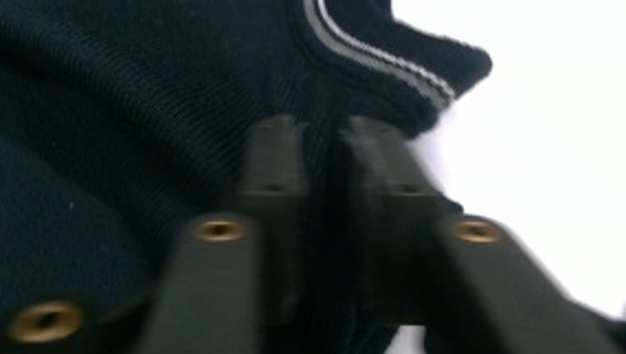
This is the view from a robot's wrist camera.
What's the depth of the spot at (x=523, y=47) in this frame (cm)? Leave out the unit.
18.3
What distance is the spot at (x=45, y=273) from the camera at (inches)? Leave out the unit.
4.9
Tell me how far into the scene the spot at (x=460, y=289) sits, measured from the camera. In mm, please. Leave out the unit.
65
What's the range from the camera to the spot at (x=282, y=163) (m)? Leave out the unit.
0.089
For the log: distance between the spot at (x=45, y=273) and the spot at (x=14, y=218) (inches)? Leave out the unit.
0.9
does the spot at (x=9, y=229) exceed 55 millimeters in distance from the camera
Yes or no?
Yes
